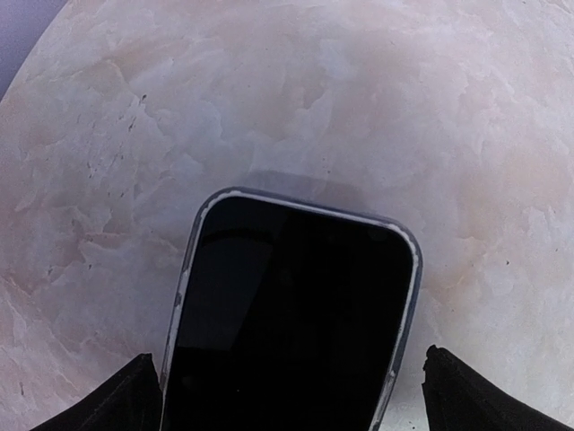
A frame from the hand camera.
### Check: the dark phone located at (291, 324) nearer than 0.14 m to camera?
yes

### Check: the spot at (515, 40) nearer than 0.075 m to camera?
no

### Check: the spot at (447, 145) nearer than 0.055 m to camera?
no

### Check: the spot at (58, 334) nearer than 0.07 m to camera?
no

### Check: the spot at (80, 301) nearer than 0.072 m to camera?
no

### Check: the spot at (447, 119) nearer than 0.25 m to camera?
yes

